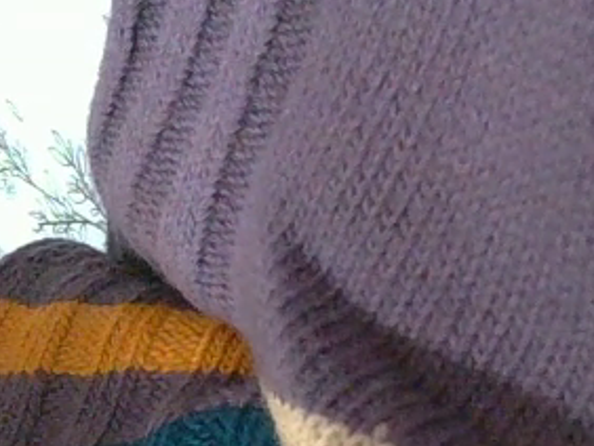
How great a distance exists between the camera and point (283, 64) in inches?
3.46

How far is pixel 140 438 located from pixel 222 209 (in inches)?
1.20

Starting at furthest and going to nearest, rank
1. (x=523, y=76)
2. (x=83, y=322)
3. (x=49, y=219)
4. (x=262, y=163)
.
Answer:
1. (x=49, y=219)
2. (x=83, y=322)
3. (x=262, y=163)
4. (x=523, y=76)

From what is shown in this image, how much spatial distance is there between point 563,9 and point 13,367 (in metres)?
0.089

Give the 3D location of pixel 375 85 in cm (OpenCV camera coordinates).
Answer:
(0.7, -1.2, 7.3)

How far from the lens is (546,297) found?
2.39 inches

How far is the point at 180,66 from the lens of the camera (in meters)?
0.104

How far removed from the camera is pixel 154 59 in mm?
107

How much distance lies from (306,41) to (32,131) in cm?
8.1

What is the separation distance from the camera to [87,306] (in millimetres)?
121

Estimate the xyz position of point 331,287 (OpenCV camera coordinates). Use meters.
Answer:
(0.003, 0.006, 0.074)

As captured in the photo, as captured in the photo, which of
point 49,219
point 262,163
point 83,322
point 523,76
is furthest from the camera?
point 49,219

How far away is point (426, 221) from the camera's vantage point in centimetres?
6.9

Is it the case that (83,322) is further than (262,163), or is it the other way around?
(83,322)

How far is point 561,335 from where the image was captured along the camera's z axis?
2.37 inches

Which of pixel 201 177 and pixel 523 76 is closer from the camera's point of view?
pixel 523 76

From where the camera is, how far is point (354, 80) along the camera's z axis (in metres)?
0.075

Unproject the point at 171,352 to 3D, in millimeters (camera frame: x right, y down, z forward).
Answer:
(-16, 17, 109)

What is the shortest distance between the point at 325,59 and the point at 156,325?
0.051 meters

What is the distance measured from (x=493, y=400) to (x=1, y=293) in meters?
0.088

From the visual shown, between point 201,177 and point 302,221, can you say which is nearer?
point 302,221

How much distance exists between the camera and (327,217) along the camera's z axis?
76 millimetres
